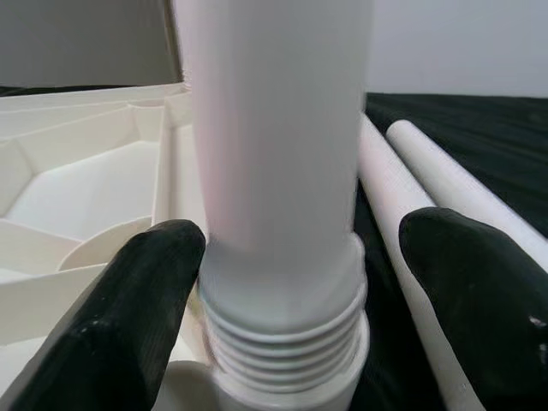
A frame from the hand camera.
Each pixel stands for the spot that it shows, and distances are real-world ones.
line length the spot at [337, 386] to the spot at [482, 396]: 3.1 centimetres
the spot at [327, 354] camera distance: 7.8 centimetres
camera depth of the spot at [308, 349]: 7.5 centimetres
